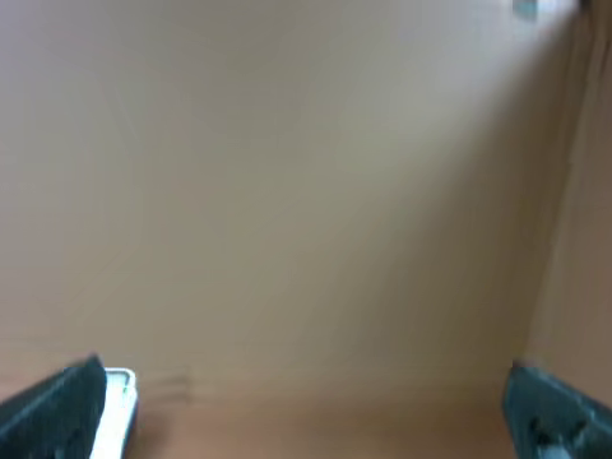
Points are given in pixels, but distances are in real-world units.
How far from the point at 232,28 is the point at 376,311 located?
1.717ft

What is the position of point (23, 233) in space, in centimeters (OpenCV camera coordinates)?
(-46.0, 0.7, 66.7)

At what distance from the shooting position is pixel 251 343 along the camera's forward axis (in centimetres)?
74.5

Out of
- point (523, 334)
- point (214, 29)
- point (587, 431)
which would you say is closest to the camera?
point (587, 431)

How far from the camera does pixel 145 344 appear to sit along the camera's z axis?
2.398 ft

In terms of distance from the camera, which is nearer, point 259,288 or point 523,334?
point 259,288

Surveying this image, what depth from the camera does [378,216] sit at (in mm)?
703

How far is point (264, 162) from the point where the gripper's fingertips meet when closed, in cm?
59.1

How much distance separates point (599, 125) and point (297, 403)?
0.700 m

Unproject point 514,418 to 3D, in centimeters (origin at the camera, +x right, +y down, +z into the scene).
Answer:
(4.5, 4.1, 8.9)

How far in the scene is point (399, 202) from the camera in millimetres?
699

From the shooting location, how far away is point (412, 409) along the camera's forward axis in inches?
31.52

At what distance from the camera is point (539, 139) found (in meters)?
0.687

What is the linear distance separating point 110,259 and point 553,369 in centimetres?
80.5

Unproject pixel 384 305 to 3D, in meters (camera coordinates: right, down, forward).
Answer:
(0.141, 0.136, 0.746)

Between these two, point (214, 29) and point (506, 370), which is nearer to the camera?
point (214, 29)

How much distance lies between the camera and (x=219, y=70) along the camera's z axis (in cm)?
62.3

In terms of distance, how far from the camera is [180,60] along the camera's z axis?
616 mm

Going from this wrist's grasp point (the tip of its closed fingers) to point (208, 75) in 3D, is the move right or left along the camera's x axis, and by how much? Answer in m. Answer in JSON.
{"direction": "left", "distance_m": 0.147}

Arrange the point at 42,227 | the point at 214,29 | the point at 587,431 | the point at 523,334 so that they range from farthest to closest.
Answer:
1. the point at 523,334
2. the point at 42,227
3. the point at 214,29
4. the point at 587,431

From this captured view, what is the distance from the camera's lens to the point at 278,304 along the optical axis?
731mm

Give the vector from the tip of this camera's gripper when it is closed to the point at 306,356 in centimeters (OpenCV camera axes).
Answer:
(0.1, 19.8, 66.3)

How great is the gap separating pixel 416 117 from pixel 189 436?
64.3 centimetres

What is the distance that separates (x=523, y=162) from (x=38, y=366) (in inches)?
35.89

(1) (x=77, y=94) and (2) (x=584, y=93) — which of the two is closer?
(1) (x=77, y=94)

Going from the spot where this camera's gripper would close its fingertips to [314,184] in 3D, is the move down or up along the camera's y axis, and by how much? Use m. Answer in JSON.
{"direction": "up", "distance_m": 0.109}
